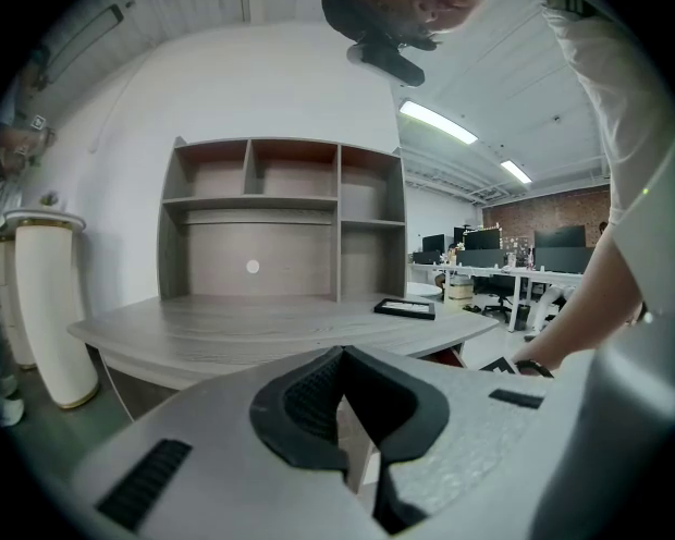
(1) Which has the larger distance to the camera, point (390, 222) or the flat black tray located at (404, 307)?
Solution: point (390, 222)
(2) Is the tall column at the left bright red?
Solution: No, the column is white with gold-coloured trim.
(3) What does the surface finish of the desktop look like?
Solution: It has a greyish wood-grain pattern.
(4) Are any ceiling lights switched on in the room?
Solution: Yes, there are bright lights on the ceiling at the upper right.
